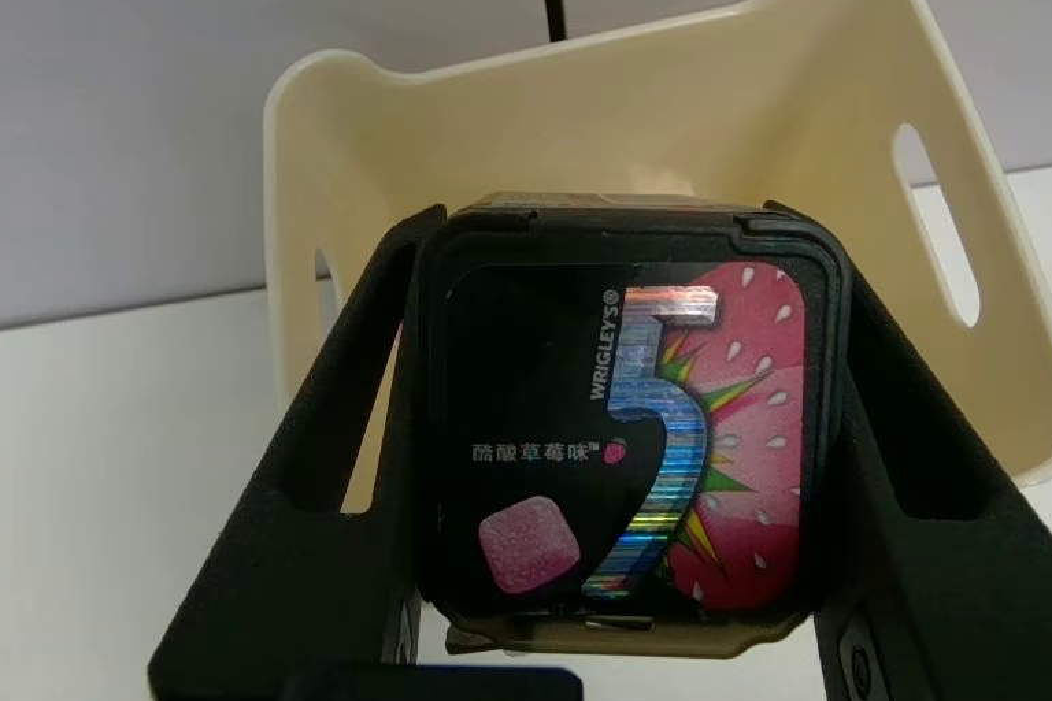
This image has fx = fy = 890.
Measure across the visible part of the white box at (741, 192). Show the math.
Real span ≈ 13.2 cm
Endpoints: (265, 141), (1021, 222)
Apparent span = √((1021 - 265)² + (222 - 141)²) = 760 px
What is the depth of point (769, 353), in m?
0.092
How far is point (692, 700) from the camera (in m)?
0.234
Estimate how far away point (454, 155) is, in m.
0.205
